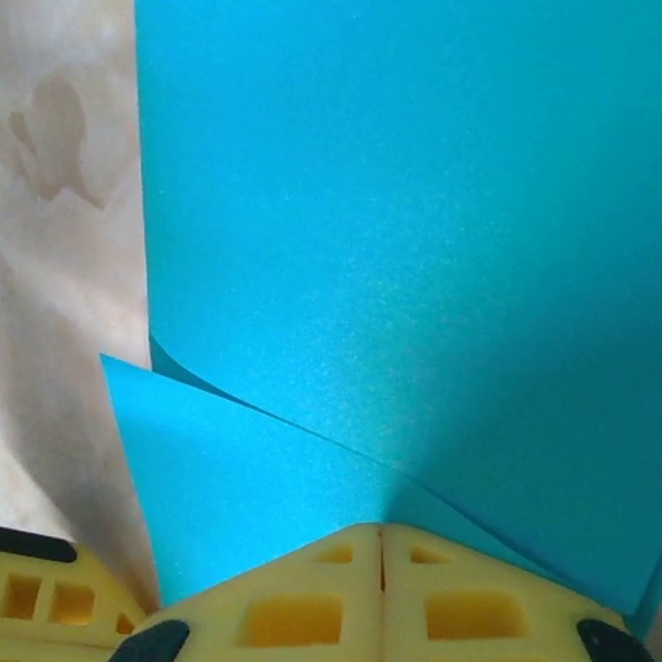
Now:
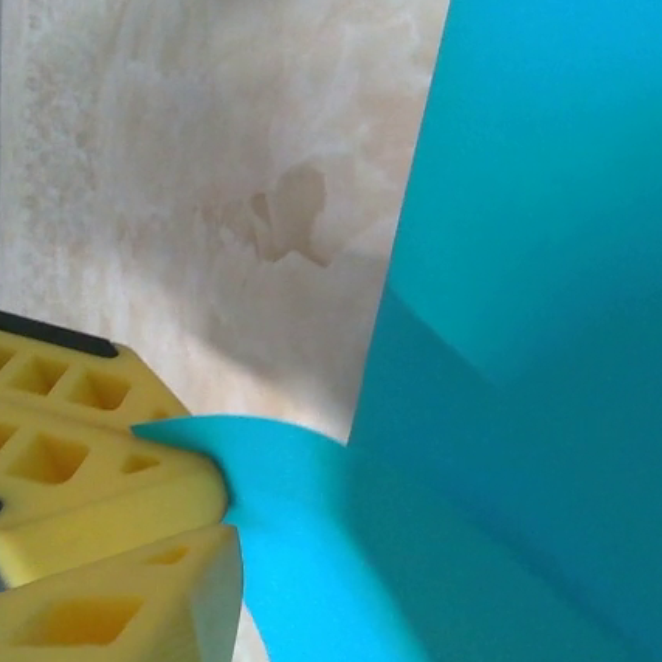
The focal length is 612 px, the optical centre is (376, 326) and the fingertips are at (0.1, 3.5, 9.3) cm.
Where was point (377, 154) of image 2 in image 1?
[126, 65]
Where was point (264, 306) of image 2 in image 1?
[51, 254]
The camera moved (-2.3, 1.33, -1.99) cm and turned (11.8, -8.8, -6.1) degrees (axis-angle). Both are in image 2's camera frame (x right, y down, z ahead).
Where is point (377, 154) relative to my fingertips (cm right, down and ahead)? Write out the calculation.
In image 1: (126, 65)
Lens distortion: small
With the camera's turn undone = (126, 65) rotated by (-11.8, 8.8, 6.1) degrees = (261, 194)
Disparity in x = 261 − 377 = -116 px
Pixels from centre = 261 − 376 = -115 px
Depth = (focal length × move right − pixels from centre × move ahead) / disparity = (612 × (-2.3) − (-115) × (-1.99)) / (-116) = (-1407.6 − 228.85) / (-116) = -1636.45 / (-116) = 14.1 cm
Right of the camera = (x − centre x) × depth / focal length = (377 − 376) × 14.1 / 612 = 0.0 cm
Down from the camera = (y − centre y) × depth / focal length = (154 − 326) × 14.1 / 612 = -4.0 cm
From the fingertips = (right, down, depth) − fingertips = (0.0, -4.0, 14.1) − (0.1, 3.5, 9.3) = (-0.1, -7.5, 4.8) cm
Between the fingers? no
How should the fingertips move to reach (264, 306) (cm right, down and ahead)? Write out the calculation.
In image 1: (51, 254)
Lens distortion: small
With the camera's turn undone = (51, 254) rotated by (-11.8, 8.8, 6.1) degrees = (167, 354)
Disparity in x = 167 − 264 = -97 px
Pixels from centre = 167 − 376 = -209 px
Depth = (focal length × move right − pixels from centre × move ahead) / disparity = (612 × (-2.3) − (-209) × (-1.99)) / (-97) = (-1407.6 − 415.91) / (-97) = -1823.51 / (-97) = 18.8 cm
Right of the camera = (x − centre x) × depth / focal length = (264 − 376) × 18.8 / 612 = -3.4 cm
Down from the camera = (y − centre y) × depth / focal length = (306 − 326) × 18.8 / 612 = -0.6 cm
From the fingertips = (right, down, depth) − fingertips = (-3.4, -0.6, 18.8) − (0.1, 3.5, 9.3) = (-3.5, -4.1, 9.5) cm
Between the fingers? no
